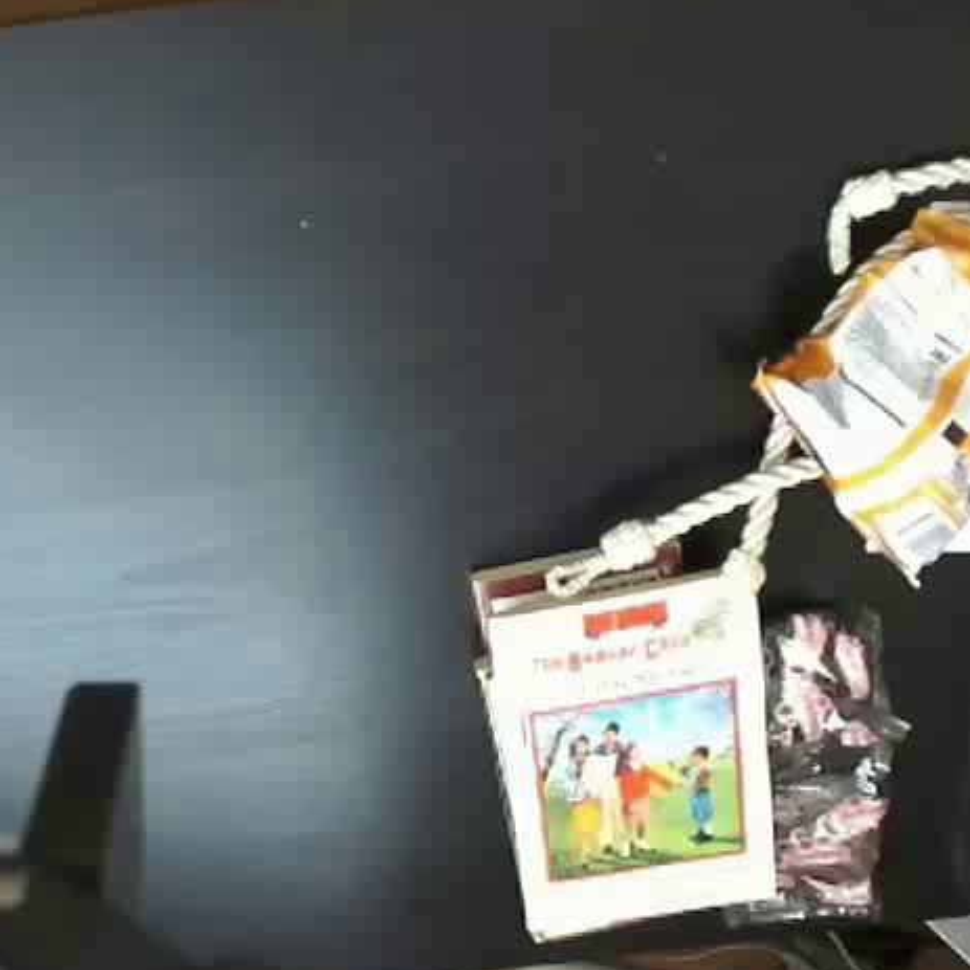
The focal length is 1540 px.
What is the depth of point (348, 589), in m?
0.800
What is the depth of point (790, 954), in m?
1.574
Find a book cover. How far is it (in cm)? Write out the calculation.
Pixel: (625, 671)
Endpoints: (502, 778), (762, 732)
Size in pixels = sqrt((762 - 502)^2 + (778 - 732)^2) = 264 px
True size ≈ 13.4 cm
Depth = focal length * true size / size in pixels = 1540 * 13.4 / 264 = 78.2 cm
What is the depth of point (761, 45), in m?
0.689
